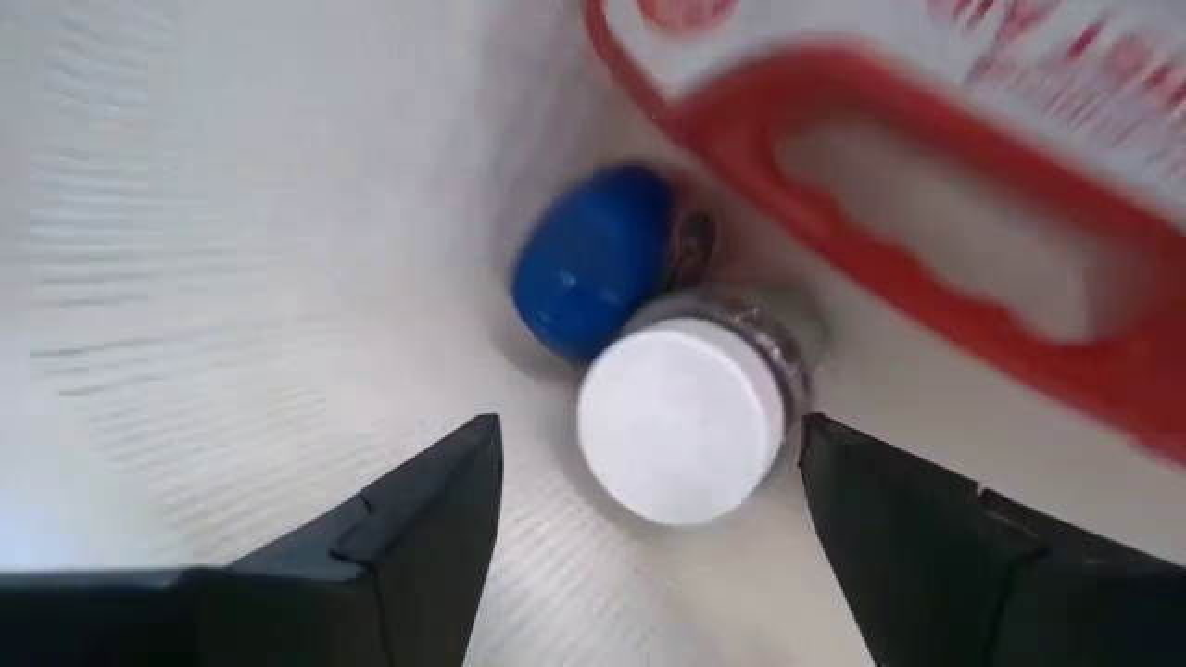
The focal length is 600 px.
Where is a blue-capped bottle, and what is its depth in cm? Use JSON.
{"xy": [593, 260], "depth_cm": 17.9}
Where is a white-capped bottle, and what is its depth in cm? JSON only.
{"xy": [677, 425], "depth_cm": 15.2}
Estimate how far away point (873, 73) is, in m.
0.15
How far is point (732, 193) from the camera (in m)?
0.20
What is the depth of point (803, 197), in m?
0.18
